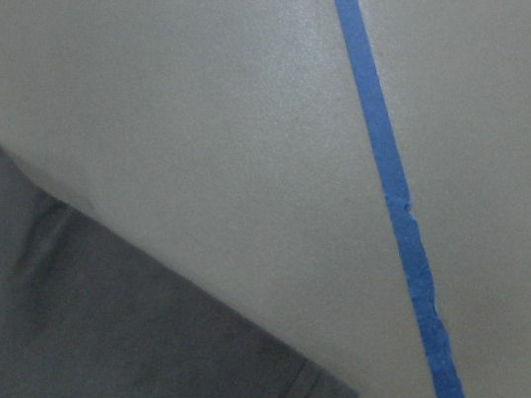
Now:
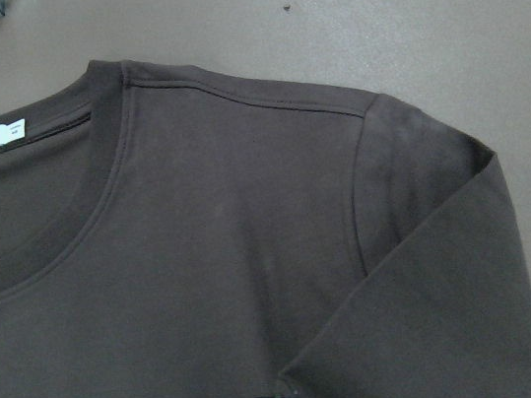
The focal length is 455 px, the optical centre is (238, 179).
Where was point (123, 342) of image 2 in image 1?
out of view
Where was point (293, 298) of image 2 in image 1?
out of view
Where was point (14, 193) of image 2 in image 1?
out of view
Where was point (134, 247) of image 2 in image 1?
out of view
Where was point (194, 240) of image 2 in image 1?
out of view
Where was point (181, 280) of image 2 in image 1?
out of view
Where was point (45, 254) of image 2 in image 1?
out of view
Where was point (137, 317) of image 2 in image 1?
out of view
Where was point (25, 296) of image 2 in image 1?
out of view
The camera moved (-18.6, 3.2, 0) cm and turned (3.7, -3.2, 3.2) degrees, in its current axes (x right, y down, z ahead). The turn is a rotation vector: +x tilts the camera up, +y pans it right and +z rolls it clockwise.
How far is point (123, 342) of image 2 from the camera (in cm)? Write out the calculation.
In image 1: out of view, so can't triangulate
Depth ≈ 21.0 cm
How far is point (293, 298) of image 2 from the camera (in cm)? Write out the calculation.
In image 1: out of view, so can't triangulate
Depth ≈ 20.1 cm
